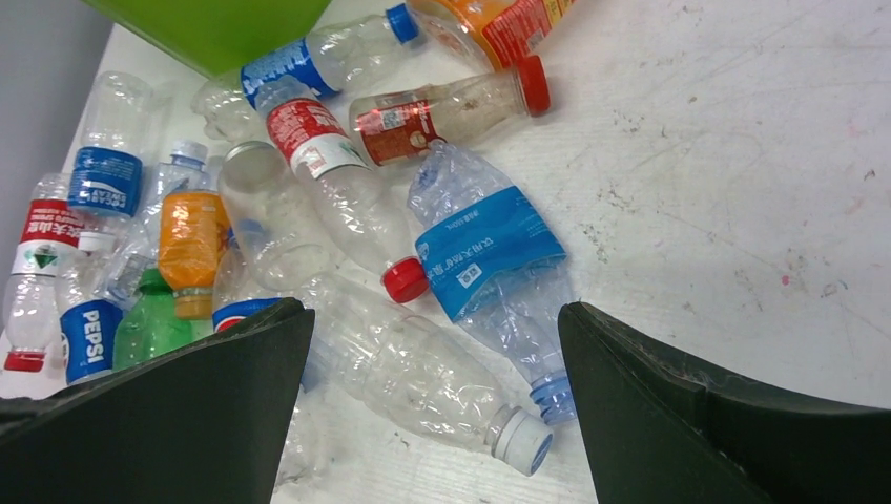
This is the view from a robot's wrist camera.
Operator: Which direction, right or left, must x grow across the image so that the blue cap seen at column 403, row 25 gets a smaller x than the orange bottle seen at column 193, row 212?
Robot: Left
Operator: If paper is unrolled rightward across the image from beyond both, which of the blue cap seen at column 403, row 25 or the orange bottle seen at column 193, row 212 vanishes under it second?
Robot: The blue cap
